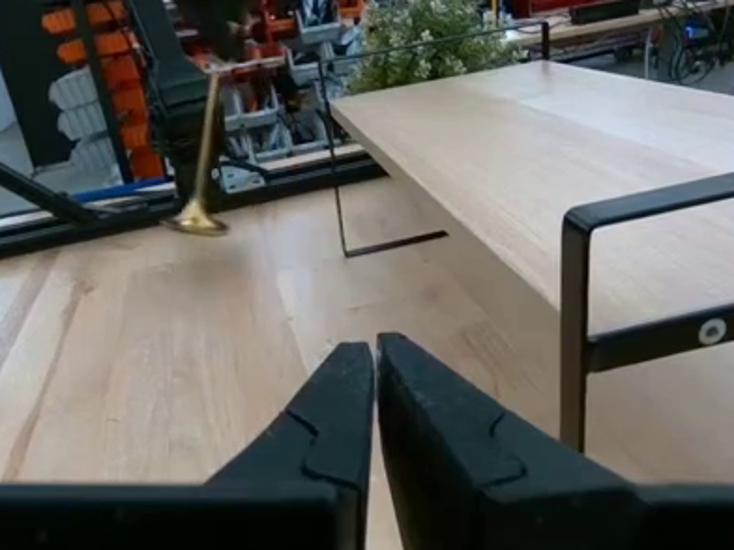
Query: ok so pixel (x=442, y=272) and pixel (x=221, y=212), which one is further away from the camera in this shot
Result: pixel (x=221, y=212)
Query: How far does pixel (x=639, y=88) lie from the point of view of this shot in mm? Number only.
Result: 397
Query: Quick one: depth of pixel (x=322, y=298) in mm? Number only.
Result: 513
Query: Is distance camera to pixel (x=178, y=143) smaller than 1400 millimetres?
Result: yep
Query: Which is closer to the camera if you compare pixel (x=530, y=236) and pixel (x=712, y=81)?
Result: pixel (x=530, y=236)
